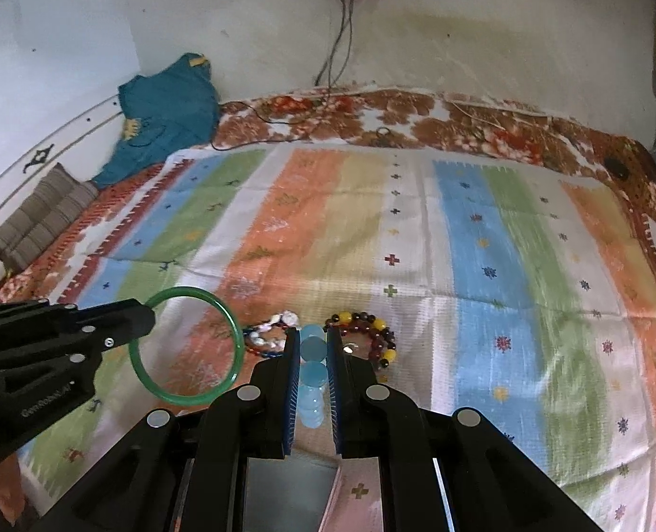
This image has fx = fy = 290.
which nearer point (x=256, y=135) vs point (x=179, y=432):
point (x=179, y=432)
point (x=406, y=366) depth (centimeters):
28.7
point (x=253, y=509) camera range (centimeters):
18.9
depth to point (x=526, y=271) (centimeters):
35.8
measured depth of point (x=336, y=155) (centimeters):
62.9
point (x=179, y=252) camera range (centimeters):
44.1
